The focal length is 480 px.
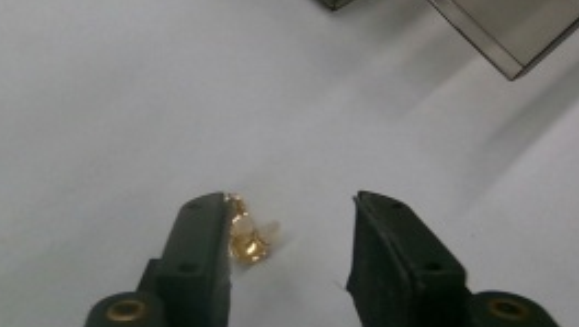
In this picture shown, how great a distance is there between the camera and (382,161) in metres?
0.174

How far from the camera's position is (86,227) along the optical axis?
5.76 inches

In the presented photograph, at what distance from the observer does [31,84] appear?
0.545 feet

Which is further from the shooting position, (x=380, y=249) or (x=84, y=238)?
(x=84, y=238)

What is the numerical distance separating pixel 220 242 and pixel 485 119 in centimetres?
14.0

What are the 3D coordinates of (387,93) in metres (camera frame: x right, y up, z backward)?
(0.036, 0.026, -0.188)

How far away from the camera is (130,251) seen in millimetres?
145

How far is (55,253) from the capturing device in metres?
0.141

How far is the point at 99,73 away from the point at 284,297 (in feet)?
0.343

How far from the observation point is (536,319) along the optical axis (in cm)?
6.9

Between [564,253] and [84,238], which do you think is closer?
[84,238]

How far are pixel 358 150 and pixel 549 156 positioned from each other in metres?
0.072

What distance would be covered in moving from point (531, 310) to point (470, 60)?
14.9 cm

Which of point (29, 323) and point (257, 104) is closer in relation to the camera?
point (29, 323)

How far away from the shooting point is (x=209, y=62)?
0.596ft

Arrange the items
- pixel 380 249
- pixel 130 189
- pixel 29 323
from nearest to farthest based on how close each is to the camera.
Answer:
pixel 380 249 → pixel 29 323 → pixel 130 189

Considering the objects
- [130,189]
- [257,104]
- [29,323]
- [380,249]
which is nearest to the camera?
[380,249]

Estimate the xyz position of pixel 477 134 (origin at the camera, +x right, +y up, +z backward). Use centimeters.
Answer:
(6.9, 1.0, -18.5)

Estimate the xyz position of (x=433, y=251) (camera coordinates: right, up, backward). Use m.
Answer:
(0.023, -0.015, -0.080)

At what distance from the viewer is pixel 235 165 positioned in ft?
0.539

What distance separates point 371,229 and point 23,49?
0.496 feet

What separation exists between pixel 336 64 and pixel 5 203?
129 millimetres

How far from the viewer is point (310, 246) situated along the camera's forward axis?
15.5cm
